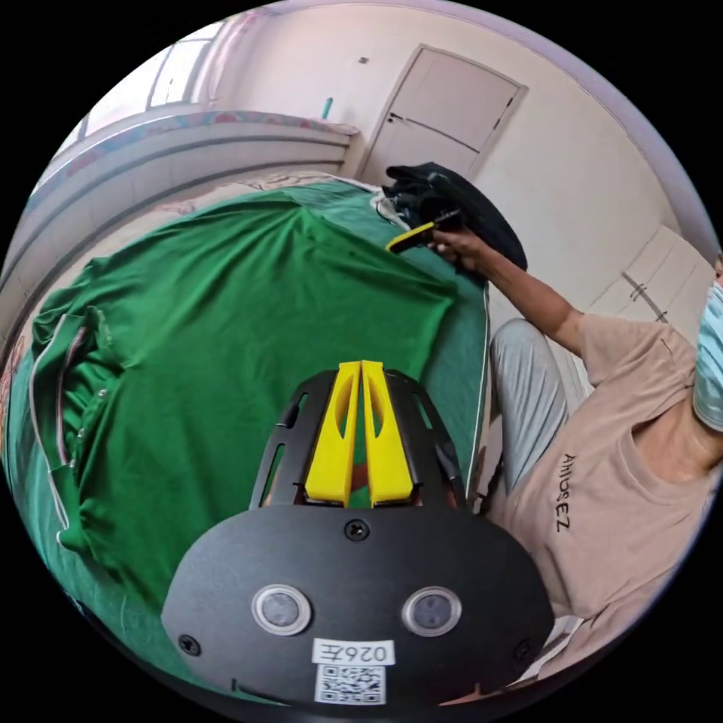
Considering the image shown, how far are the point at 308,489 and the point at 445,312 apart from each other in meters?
0.436

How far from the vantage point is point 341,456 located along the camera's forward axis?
72 mm

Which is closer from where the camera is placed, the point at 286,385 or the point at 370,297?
the point at 286,385

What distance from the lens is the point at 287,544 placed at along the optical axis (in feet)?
0.135

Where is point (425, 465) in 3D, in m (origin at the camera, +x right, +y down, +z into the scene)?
(0.022, 0.035, 0.069)

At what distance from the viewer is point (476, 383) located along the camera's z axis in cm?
34.0

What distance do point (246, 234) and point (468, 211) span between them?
59.2 cm

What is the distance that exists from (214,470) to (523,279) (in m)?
0.632

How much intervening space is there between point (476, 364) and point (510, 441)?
213mm

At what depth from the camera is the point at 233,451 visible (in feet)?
0.577

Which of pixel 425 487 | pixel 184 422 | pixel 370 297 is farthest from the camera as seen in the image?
pixel 370 297

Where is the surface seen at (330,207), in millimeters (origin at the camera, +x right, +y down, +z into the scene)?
(-104, -504, 558)

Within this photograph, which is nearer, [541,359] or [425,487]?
[425,487]

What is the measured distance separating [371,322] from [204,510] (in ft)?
1.061

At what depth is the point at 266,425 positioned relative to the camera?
0.204 meters

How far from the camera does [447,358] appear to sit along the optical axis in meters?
0.350

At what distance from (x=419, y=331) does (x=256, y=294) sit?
27.3 centimetres

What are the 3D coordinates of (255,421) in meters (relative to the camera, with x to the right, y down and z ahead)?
(-0.113, 0.057, 0.201)

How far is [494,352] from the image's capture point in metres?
0.450

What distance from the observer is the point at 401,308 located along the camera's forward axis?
376 millimetres

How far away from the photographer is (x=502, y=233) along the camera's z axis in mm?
546

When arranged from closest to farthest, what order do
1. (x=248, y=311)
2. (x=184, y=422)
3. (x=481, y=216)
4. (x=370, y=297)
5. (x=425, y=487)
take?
(x=425, y=487) → (x=184, y=422) → (x=248, y=311) → (x=370, y=297) → (x=481, y=216)

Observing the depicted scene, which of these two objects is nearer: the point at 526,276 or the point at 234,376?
the point at 234,376
